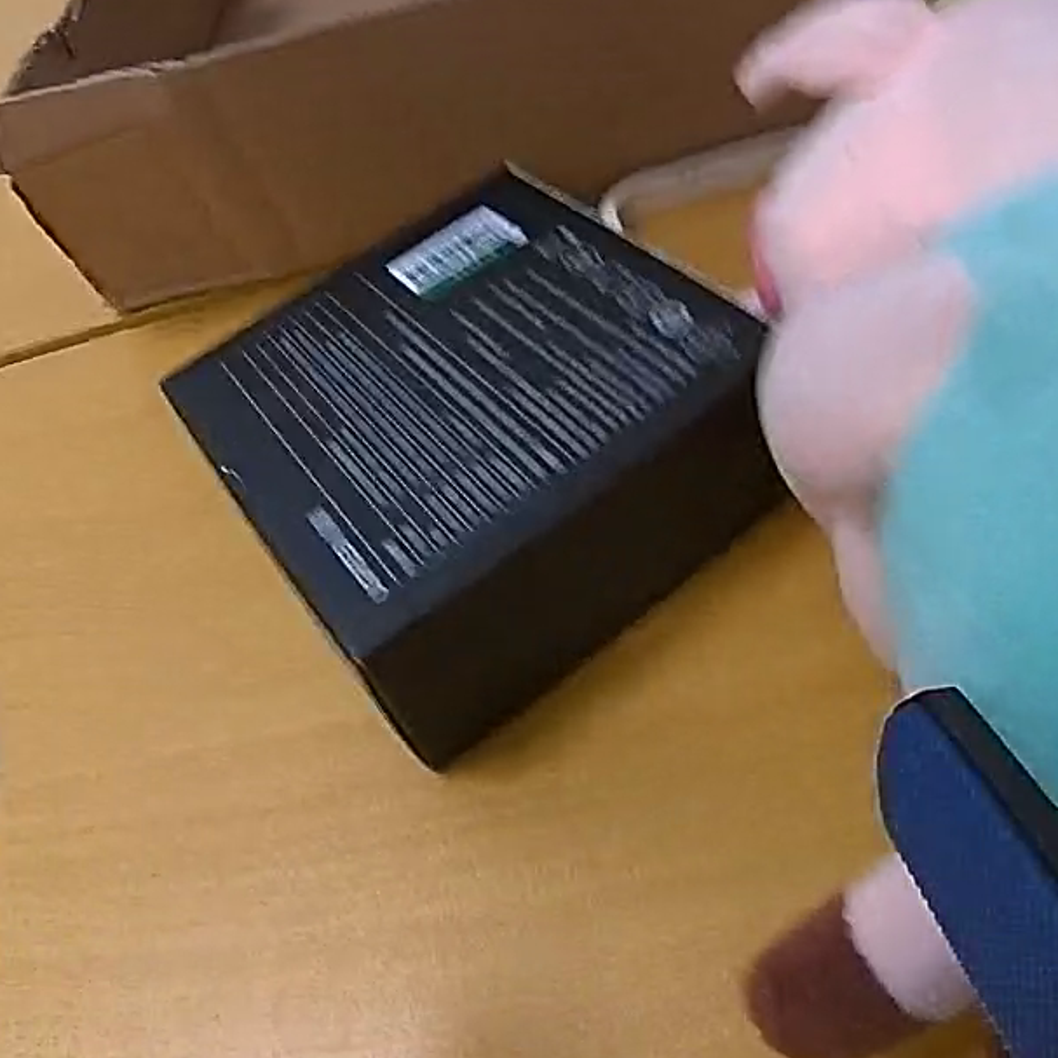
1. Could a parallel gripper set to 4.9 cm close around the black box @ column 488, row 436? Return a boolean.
false
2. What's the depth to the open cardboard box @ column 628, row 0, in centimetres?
about 25 cm
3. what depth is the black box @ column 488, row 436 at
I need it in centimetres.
about 20 cm
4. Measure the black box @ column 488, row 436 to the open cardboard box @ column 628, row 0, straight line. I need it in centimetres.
about 12 cm
